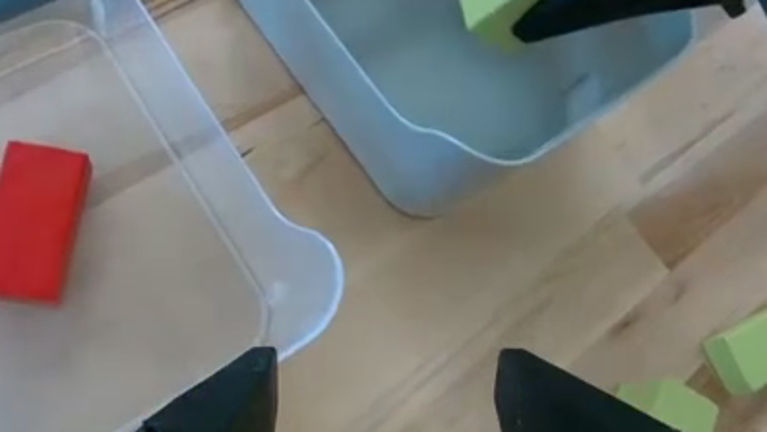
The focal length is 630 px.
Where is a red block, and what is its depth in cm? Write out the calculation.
Location: (20, 268)
Edges: (13, 299), (49, 149)
Size in the image = sqrt((49 - 13)**2 + (299 - 149)**2) = 154 px
True size ~ 6.1 cm
Depth = focal length * true size / size in the image = 630 * 6.1 / 154 = 25.0 cm
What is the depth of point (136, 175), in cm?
27.3
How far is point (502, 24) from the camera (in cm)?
26.4
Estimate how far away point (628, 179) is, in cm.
33.8
